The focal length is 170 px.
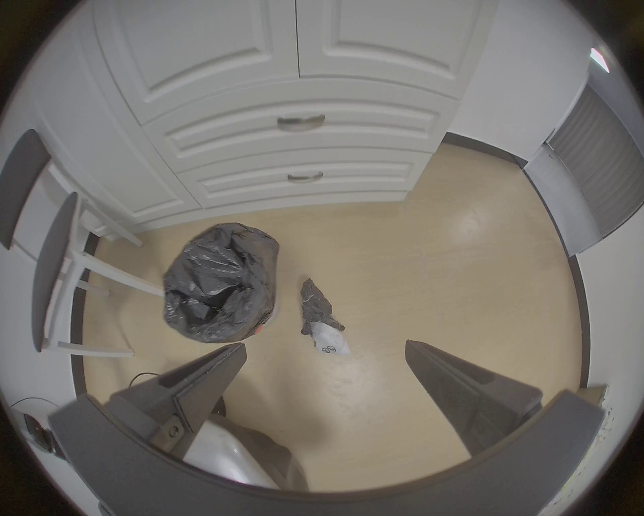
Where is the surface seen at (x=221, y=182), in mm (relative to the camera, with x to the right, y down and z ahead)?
(-316, -239, 477)

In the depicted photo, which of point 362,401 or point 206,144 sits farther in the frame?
point 362,401

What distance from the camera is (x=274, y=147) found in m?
0.399

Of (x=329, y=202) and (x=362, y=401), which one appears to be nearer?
(x=362, y=401)

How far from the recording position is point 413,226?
638 mm

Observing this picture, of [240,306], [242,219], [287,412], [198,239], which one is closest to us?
[240,306]

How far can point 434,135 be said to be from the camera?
371 mm

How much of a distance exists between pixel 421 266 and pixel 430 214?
10.40 inches

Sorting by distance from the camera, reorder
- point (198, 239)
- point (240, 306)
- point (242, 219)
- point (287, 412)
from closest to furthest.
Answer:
point (240, 306) → point (198, 239) → point (287, 412) → point (242, 219)

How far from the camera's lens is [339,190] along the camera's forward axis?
0.582 meters

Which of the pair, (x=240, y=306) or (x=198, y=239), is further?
(x=198, y=239)

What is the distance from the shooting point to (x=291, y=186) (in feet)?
1.780

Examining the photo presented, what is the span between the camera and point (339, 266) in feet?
1.873

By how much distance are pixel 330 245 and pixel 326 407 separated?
0.515 m

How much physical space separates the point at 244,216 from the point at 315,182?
31.1cm

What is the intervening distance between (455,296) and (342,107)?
2.259ft

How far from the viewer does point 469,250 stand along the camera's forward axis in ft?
1.982

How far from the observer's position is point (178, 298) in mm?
282

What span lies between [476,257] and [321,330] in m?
0.710

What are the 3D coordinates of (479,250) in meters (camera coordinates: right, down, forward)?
(0.703, -0.038, 0.607)

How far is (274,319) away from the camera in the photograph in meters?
0.508

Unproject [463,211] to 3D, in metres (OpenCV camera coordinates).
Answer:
(0.691, -0.227, 0.682)

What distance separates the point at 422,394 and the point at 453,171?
1.100 metres
